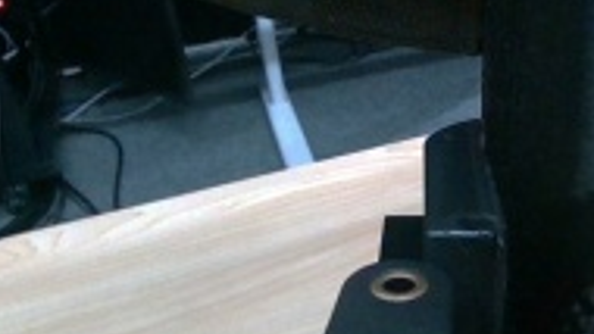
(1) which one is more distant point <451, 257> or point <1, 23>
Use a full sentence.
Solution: Comparing point <451, 257> with point <1, 23>, the object at greater depth is point <1, 23>.
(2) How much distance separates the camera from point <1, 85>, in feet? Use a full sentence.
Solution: The camera is separated from point <1, 85> by 5.0 ft.
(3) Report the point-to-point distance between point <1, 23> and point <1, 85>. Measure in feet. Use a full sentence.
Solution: A string stretched from point <1, 23> to point <1, 85> would measure 1.2 ft.
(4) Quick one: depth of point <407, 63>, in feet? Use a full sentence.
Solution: Along the camera's viewing axis, point <407, 63> is 6.9 ft out.
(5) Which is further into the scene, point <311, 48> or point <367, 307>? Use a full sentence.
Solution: Looking at point <311, 48> and point <367, 307>, the one further back is point <311, 48>.
